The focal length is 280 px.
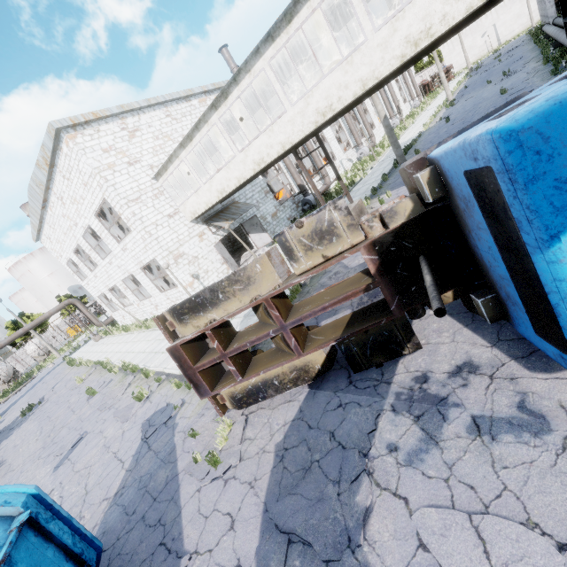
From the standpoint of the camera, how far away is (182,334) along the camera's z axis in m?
6.34

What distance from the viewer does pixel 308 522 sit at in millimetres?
3768

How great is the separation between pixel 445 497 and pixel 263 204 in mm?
20427

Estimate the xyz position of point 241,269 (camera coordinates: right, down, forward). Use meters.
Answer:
(-0.81, -0.26, 5.46)

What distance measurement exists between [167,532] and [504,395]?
591cm

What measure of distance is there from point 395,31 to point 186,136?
9.39 metres

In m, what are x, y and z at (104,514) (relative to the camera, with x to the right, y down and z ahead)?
(-4.01, 5.19, 6.37)

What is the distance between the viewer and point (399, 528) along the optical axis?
3258mm

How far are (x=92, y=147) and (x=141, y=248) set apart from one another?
5463mm

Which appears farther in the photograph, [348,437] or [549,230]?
[348,437]

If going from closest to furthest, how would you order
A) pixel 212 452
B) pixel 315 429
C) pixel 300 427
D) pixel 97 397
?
1. pixel 315 429
2. pixel 300 427
3. pixel 212 452
4. pixel 97 397

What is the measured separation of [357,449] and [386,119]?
773 inches

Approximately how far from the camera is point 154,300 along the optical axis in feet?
67.5

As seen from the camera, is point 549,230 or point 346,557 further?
point 346,557

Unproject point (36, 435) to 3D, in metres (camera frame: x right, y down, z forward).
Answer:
(-12.59, 7.75, 14.47)

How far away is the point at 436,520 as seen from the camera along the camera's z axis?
3.09 meters

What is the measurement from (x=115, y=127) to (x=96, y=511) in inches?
658

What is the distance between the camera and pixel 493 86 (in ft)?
79.3

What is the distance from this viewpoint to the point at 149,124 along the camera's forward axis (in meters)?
16.4

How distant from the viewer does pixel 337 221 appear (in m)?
4.82

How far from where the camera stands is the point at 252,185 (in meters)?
21.1

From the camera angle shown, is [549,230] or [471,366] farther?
[471,366]

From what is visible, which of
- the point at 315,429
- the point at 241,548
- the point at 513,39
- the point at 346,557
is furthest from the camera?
the point at 513,39
